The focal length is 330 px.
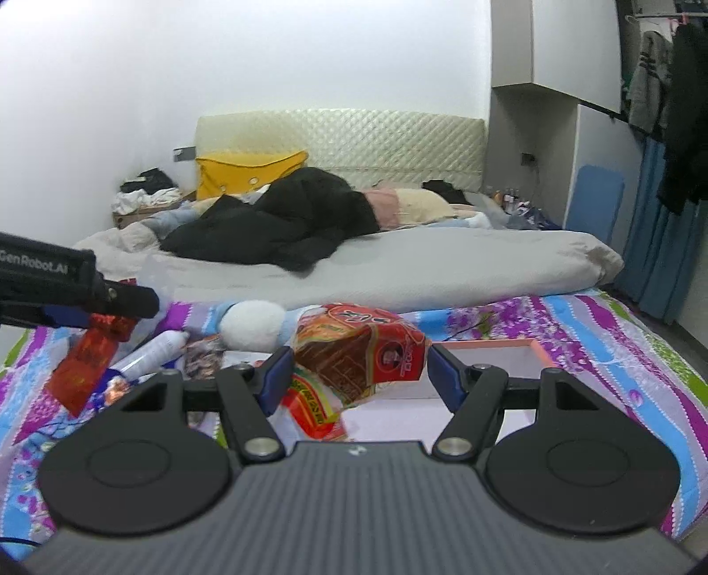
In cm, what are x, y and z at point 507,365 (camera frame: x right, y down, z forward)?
(23.5, 14.6, 47.3)

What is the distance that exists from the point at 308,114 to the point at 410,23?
0.906m

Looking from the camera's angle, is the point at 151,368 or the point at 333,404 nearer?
the point at 333,404

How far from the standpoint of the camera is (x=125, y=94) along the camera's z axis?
1410 millimetres

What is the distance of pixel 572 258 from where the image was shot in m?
0.849

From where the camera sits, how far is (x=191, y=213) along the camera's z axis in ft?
3.537

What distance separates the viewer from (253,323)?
533mm

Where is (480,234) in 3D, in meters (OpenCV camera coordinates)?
(0.390, -0.126, 1.009)

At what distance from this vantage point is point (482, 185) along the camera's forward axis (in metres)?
2.014

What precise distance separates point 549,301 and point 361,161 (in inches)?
55.70

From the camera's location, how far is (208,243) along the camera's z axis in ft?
2.705

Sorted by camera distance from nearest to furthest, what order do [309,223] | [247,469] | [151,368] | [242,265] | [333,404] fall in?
[247,469], [333,404], [151,368], [242,265], [309,223]

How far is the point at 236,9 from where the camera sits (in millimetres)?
1486

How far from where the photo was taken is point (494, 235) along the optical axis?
100.7 cm

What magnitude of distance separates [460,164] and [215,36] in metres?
1.812

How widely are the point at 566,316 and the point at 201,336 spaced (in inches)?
33.43

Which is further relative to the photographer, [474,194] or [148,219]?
[474,194]

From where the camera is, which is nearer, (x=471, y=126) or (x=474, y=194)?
(x=474, y=194)

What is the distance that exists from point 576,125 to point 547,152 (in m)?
0.341

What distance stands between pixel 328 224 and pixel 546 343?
27.04 inches

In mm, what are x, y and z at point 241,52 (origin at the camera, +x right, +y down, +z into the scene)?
(-739, -1380, 1616)

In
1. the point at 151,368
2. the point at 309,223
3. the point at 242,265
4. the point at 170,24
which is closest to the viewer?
the point at 151,368

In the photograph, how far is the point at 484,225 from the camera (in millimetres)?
1167
